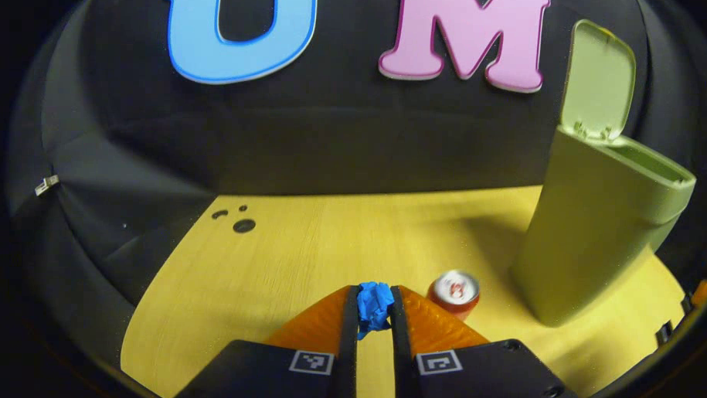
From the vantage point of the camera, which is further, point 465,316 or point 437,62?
point 437,62

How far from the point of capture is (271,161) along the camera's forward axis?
50.4cm

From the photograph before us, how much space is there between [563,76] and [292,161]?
66.3cm

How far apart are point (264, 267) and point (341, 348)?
376 millimetres

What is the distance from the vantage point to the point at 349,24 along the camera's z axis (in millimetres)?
313

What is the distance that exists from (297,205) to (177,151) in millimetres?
329

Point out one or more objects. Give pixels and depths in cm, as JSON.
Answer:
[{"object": "pop can", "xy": [454, 291], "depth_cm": 23.7}, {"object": "crumpled paper", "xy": [375, 304], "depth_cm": 12.6}, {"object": "bench", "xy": [306, 251], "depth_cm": 45.1}]

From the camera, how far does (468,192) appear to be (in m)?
0.601

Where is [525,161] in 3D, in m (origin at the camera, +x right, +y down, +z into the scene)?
(0.447, -0.102, 0.524)

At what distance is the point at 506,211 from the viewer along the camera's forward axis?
1.714 feet

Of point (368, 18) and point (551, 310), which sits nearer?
point (551, 310)

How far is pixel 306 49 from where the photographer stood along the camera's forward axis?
339mm

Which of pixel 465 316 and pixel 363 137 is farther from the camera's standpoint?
pixel 363 137

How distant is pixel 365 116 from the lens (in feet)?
1.428

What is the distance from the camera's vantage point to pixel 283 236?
488 mm

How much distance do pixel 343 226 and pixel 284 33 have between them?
1.429ft

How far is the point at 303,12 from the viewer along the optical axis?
29.0 centimetres

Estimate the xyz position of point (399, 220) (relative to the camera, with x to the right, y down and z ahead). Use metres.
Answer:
(0.098, 0.054, 0.526)
